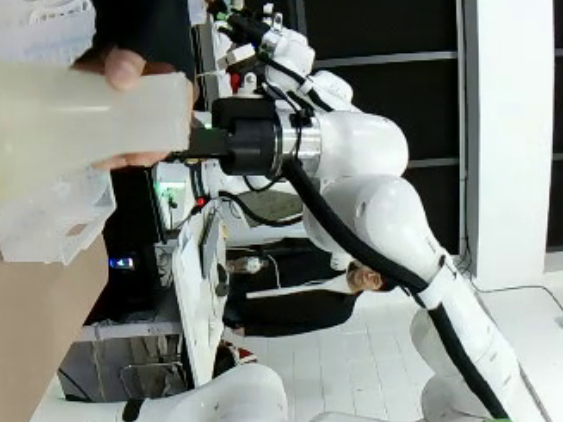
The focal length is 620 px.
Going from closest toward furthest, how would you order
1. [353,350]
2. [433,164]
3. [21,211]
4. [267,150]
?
[21,211] → [267,150] → [353,350] → [433,164]

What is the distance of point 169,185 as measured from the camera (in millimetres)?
1955

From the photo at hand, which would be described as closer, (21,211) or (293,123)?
(21,211)

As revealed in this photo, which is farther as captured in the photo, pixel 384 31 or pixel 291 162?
pixel 384 31

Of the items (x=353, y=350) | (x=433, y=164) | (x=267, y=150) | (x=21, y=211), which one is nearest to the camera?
(x=21, y=211)

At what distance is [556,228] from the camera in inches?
197.52

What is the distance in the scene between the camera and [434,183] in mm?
5092

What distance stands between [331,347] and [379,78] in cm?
210.4

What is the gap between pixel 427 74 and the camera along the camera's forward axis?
4778 millimetres

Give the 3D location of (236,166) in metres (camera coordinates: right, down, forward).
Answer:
(-0.051, -0.051, 0.702)

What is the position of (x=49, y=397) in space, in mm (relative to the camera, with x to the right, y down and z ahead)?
(-369, 287, 905)

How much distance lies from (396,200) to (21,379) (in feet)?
1.483

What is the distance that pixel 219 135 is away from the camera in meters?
0.682

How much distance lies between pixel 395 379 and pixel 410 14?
8.951 ft

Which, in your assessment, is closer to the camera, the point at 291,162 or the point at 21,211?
the point at 21,211

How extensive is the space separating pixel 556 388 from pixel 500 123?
2.076 metres

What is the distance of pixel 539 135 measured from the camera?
4.670 m

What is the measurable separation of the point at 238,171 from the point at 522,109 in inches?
173.56

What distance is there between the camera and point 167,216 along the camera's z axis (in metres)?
1.984

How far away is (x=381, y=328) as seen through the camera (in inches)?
181.29

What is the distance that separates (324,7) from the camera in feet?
15.019

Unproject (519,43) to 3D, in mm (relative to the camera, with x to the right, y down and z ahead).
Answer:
(1797, -1304, 4423)

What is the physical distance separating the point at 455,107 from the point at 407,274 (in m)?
4.476
